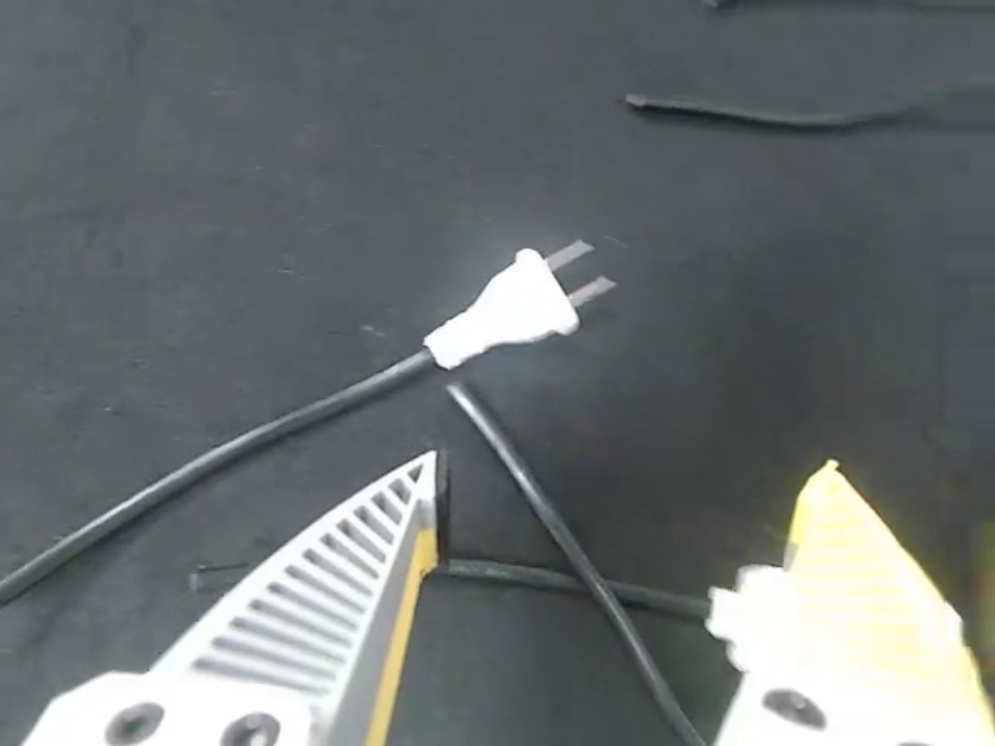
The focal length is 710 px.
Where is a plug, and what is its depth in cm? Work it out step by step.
Pixel: (523, 306)
Opposite edges: (491, 279), (545, 337)
Size in the image = sqrt((545 - 491)**2 + (337 - 279)**2) = 79 px
Actual size ~ 2.3 cm
Distance = focal length * actual size / size in the image = 710 * 2.3 / 79 = 20.7 cm
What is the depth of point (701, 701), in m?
0.187
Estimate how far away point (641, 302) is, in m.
0.212
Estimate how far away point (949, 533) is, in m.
0.206
